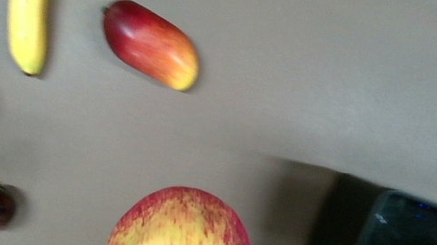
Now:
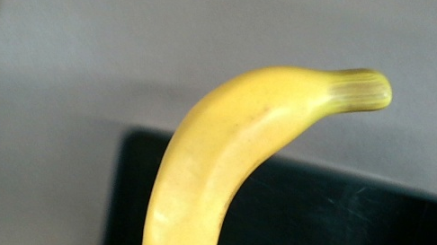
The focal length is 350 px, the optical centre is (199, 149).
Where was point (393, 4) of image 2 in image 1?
out of view
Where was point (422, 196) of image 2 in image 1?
out of view
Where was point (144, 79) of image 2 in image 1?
[311, 146]
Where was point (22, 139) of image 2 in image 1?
[211, 186]
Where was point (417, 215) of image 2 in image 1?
out of view
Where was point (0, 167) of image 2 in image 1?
hidden
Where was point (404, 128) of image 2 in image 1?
out of view
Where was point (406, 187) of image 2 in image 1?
out of view
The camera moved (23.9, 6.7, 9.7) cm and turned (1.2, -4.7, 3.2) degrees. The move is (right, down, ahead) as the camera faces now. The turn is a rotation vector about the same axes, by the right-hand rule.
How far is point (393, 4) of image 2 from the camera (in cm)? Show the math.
In image 1: out of view, so can't triangulate
Depth: about 33.3 cm
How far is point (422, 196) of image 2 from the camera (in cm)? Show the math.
In image 1: out of view, so can't triangulate
Depth: about 36.0 cm
